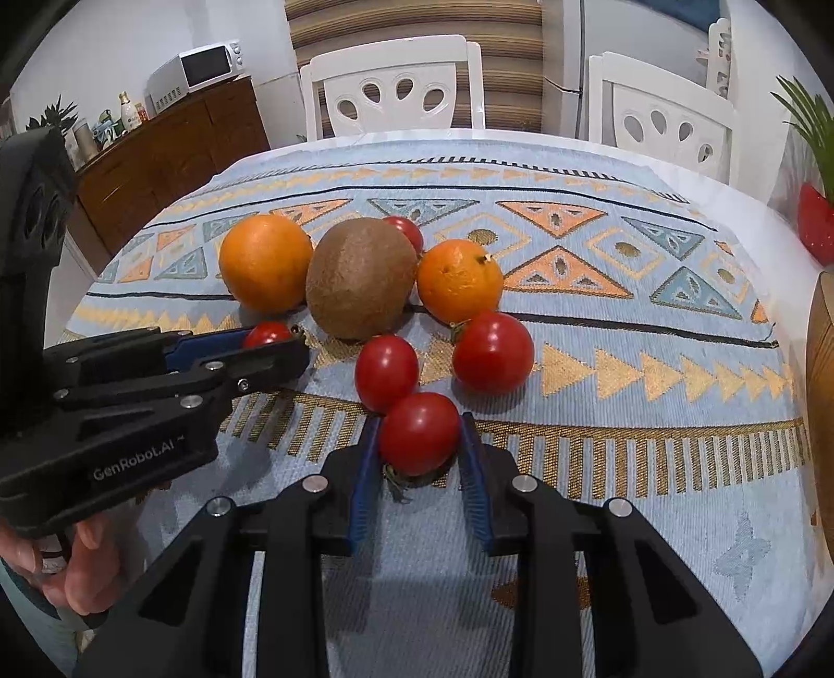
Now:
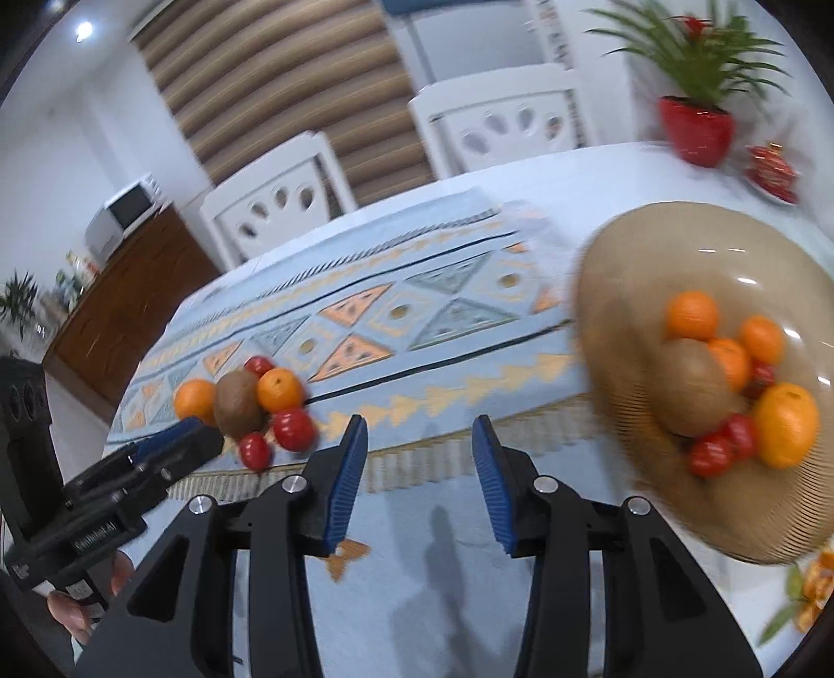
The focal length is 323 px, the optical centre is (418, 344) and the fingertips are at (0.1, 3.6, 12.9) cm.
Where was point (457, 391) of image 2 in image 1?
[710, 377]
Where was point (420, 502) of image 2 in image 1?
[684, 517]
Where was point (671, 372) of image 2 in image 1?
out of view
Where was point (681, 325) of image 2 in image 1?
out of view
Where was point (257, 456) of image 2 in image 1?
[402, 384]
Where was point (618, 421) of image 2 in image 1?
[823, 459]
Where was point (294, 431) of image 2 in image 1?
[505, 353]
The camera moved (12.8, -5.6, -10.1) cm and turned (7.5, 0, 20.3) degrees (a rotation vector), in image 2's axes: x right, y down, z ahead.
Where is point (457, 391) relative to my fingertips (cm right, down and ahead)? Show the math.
In image 1: (710, 377)
Lens distortion: too large to triangulate
Estimated depth ≈ 21.9 cm
Right of the camera = (x − centre x) × depth ÷ focal length = (457 − 418) × 21.9 ÷ 323 = 2.6 cm
Down from the camera = (y − centre y) × depth ÷ focal length = (391 − 344) × 21.9 ÷ 323 = 3.2 cm
From the fingertips = (right, down, depth) − fingertips = (2.6, 3.2, 21.9) − (0.1, 3.6, 12.9) = (2.5, -0.4, 9.0) cm
Between the fingers? no
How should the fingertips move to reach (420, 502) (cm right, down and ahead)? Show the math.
In image 1: (684, 517)
Lens distortion: too large to triangulate
Estimated depth ≈ 17.7 cm
Right of the camera ≈ 0.2 cm
Down from the camera ≈ 9.5 cm
From the fingertips = (right, down, depth) − fingertips = (0.2, 9.5, 17.7) − (0.1, 3.6, 12.9) = (0.1, 5.9, 4.8) cm
Between the fingers? no
